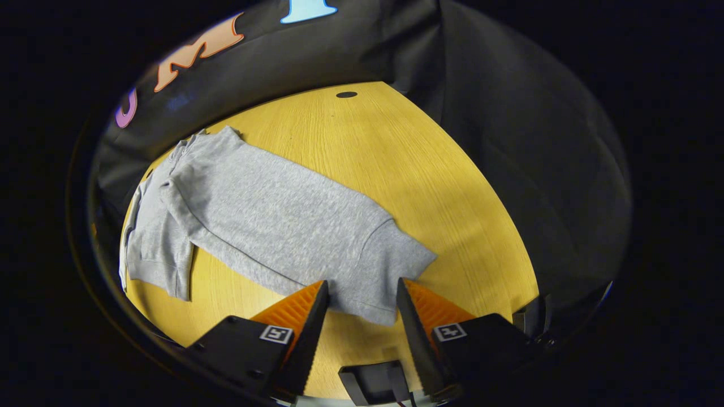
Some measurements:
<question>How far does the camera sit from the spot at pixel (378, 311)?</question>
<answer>13.8 cm</answer>
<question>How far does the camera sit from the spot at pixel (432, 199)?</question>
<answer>20.9 cm</answer>
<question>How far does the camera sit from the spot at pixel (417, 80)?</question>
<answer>51.7 cm</answer>
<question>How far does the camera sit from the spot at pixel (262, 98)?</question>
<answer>41.4 cm</answer>
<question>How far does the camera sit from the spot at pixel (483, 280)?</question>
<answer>14.7 cm</answer>
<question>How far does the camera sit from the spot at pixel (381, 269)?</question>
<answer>16.1 cm</answer>
